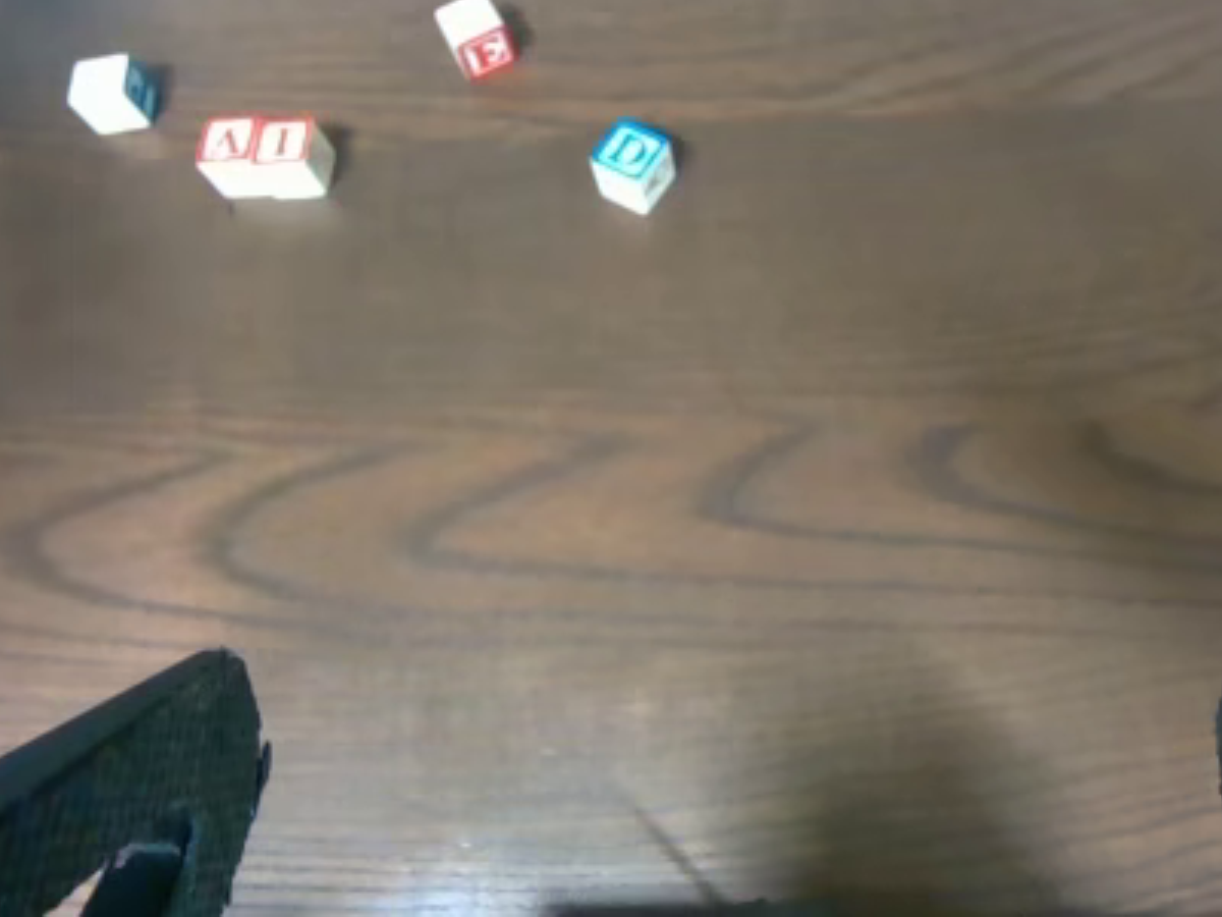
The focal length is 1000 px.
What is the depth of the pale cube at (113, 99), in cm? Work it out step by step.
Physical size ≈ 4.2 cm
Opposite edges: (113, 56), (113, 132)
Size in pixels = 132 - 56 = 76 px
Depth = focal length · physical size / size in pixels = 1000 · 4.2 / 76 = 55.3 cm
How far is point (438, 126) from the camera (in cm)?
54.9
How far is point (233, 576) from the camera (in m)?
0.450
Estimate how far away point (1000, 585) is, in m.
0.420
